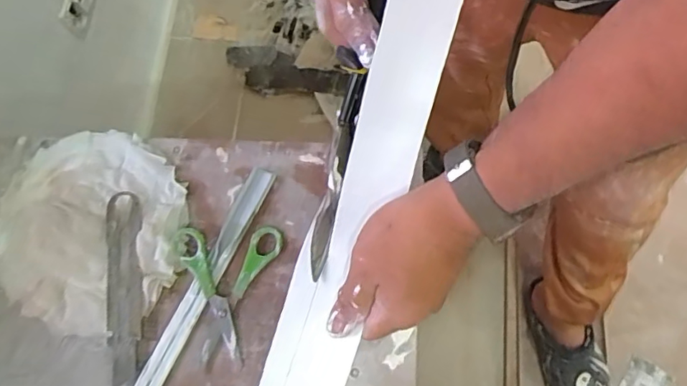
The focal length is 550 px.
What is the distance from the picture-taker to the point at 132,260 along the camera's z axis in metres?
0.488

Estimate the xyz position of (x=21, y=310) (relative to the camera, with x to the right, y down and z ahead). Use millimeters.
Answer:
(-260, 95, 493)

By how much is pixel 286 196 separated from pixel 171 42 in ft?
3.061

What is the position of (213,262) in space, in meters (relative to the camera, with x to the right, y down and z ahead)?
(-0.110, 0.059, 0.496)

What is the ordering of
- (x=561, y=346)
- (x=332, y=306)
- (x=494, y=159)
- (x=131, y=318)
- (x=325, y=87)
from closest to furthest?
(x=494, y=159) → (x=332, y=306) → (x=131, y=318) → (x=561, y=346) → (x=325, y=87)

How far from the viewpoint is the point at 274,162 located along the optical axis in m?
0.522

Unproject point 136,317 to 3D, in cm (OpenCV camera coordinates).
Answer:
(-16.7, 10.1, 48.3)

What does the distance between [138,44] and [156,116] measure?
160 millimetres

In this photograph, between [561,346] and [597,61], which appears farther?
[561,346]

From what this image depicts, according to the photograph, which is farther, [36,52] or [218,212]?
[36,52]

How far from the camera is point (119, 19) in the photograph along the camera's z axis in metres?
1.133

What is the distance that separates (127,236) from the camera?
19.42 inches

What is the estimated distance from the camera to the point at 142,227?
498 millimetres

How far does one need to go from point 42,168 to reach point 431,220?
0.401 metres

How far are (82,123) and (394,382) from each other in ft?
2.798

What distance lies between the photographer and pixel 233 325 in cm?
47.8

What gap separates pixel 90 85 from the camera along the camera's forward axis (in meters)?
1.076

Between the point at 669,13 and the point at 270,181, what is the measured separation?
1.217 feet

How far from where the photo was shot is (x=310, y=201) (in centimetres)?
50.7

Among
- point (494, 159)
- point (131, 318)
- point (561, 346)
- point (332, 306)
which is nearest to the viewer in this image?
point (494, 159)

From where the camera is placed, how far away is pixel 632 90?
0.225 meters

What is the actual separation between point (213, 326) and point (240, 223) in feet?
0.293

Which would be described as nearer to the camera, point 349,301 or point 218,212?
point 349,301
